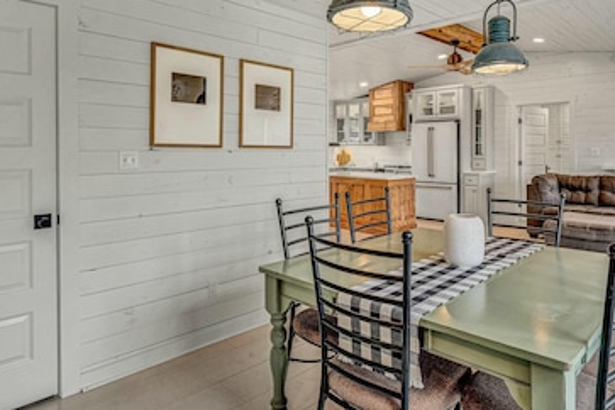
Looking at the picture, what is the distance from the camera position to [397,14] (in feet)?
5.86

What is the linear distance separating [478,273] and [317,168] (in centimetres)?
200

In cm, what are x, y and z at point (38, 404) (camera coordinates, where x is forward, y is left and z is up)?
(270, 132, -97)

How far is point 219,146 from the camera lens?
321 centimetres

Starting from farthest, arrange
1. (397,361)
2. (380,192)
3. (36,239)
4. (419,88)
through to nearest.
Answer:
1. (419,88)
2. (380,192)
3. (36,239)
4. (397,361)

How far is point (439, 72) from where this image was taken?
7.78 meters

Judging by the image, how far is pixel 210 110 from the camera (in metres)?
3.13

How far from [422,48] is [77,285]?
17.6 feet

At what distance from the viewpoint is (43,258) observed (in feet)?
8.57

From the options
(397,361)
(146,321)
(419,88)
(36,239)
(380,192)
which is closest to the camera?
(397,361)

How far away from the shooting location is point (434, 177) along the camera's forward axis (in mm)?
7804

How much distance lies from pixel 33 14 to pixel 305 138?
1924mm

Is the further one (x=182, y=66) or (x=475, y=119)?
(x=475, y=119)

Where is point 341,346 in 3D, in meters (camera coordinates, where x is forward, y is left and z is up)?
(1.85, -0.13, -0.51)

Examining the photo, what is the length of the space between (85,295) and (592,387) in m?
2.42

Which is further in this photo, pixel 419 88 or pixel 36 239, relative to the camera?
pixel 419 88

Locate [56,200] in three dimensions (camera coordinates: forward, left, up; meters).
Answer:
(2.61, 1.25, 0.04)

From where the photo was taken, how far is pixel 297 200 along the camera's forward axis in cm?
375

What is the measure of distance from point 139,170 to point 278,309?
4.03 feet

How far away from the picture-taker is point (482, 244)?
219cm

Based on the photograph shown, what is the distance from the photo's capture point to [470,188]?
745 cm

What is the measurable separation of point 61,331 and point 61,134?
101cm

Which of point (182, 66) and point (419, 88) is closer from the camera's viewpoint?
point (182, 66)
